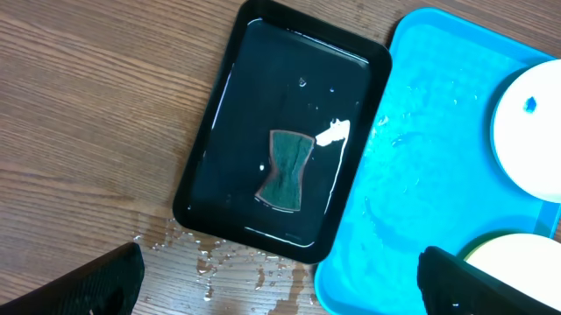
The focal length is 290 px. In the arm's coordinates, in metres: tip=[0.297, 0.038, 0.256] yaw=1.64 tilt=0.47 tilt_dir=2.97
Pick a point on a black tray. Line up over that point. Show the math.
Black tray: at (273, 234)
Where the gripper would land: (255, 184)
Offset right in the picture ~ 0.023 m
Offset up in the picture ~ -0.064 m
Picture right, in the arm's axes = (cos(yaw), sin(yaw)) = (cos(1.64), sin(1.64)) = (-0.069, 0.998)
Picture up, in the arm's axes = (-sin(yaw), cos(yaw)) = (-0.998, -0.069)
Move = offset right * picture right + offset up * picture up = 0.023 * (-0.069, 0.998) + (-0.064) * (-0.998, -0.069) = (0.062, 0.027) m
Goal = tip + move = (0.297, 0.038) + (0.062, 0.027) = (0.359, 0.065) m
Distance to move = sqrt(0.062**2 + 0.027**2) = 0.068 m
Lined up already (within 0.02 m)? 0.068 >= 0.02, so no
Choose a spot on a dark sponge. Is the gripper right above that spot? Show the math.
Dark sponge: at (285, 169)
Where the gripper would land: (255, 184)
Offset right in the picture ~ 0.033 m
Offset up in the picture ~ 0.020 m
Picture right, in the arm's axes = (cos(yaw), sin(yaw)) = (cos(1.64), sin(1.64)) = (-0.069, 0.998)
Picture up, in the arm's axes = (-sin(yaw), cos(yaw)) = (-0.998, -0.069)
Move = offset right * picture right + offset up * picture up = 0.033 * (-0.069, 0.998) + 0.020 * (-0.998, -0.069) = (-0.022, 0.032) m
Goal = tip + move = (0.297, 0.038) + (-0.022, 0.032) = (0.275, 0.070) m
Distance to move = sqrt((-0.022)**2 + 0.032**2) = 0.039 m
Lined up (within 0.02 m)? 0.039 >= 0.02, so no
